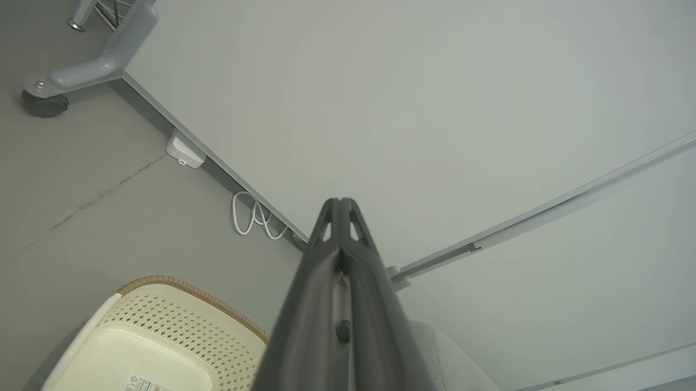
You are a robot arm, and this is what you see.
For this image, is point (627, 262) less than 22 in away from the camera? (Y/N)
N

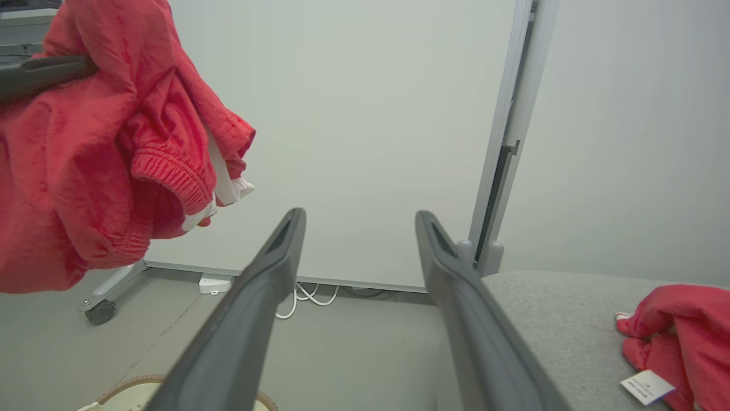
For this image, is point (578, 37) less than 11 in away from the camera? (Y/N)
N

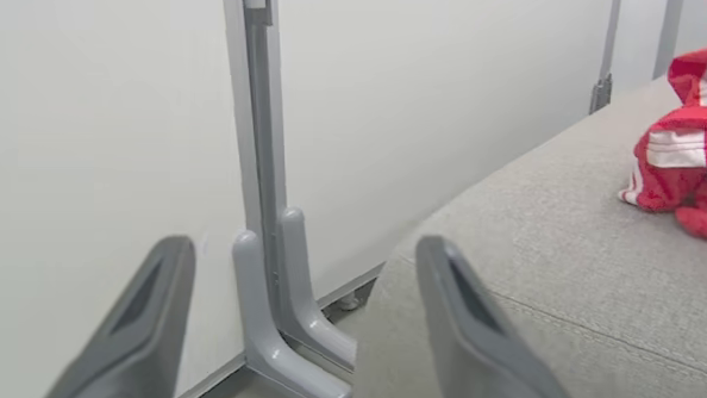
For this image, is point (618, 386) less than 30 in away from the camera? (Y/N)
Y

